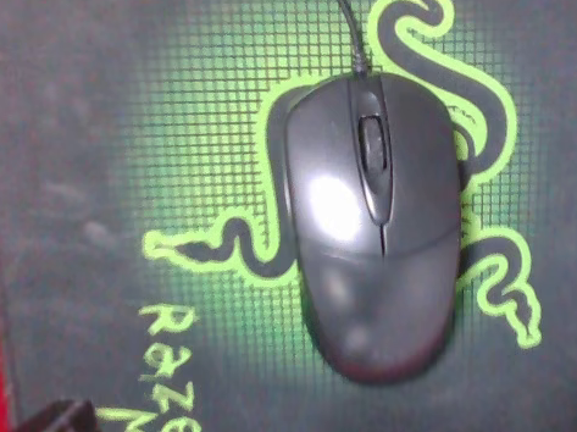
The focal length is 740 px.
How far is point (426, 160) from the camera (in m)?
0.247
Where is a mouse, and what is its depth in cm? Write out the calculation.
Location: (373, 189)
Edge pixels: (367, 65), (381, 383)
Size in pixels = sqrt((381 - 367)**2 + (383 - 65)**2) = 318 px
Real size ~ 11.3 cm
Distance from the camera = focal length * real size / size in pixels = 740 * 11.3 / 318 = 26.3 cm
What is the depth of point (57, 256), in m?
0.267
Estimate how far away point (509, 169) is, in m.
0.279
